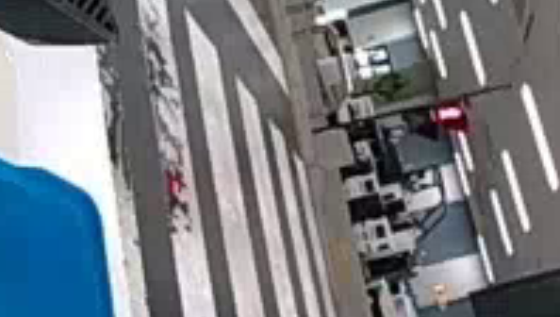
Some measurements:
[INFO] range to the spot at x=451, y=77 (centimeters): 689
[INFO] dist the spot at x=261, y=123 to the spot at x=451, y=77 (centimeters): 268
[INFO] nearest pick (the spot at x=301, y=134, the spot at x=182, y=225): spot at x=182, y=225
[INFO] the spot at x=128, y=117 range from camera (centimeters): 273
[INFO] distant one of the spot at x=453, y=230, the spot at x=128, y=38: spot at x=453, y=230
